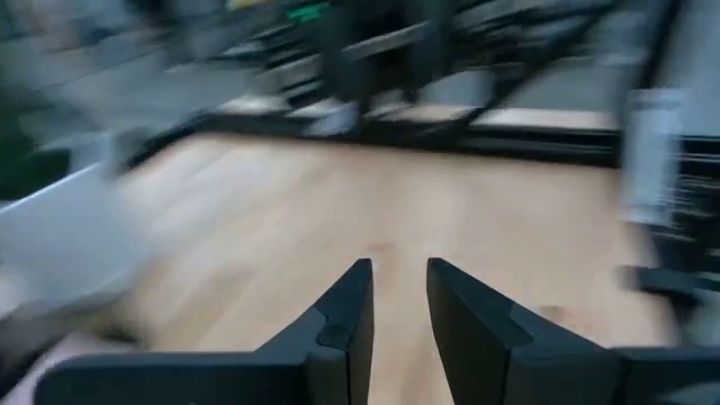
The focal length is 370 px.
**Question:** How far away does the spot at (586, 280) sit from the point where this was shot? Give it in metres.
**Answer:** Estimated at 0.336 m.

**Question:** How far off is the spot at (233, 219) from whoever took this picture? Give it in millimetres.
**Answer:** It's 473 mm away.

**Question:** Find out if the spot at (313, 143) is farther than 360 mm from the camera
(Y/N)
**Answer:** Y

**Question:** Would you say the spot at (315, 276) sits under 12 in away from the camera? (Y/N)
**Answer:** N

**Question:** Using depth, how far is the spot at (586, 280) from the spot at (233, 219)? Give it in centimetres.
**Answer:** Roughly 40.4 cm.

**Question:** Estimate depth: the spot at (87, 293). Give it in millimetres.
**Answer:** 363 mm or so.

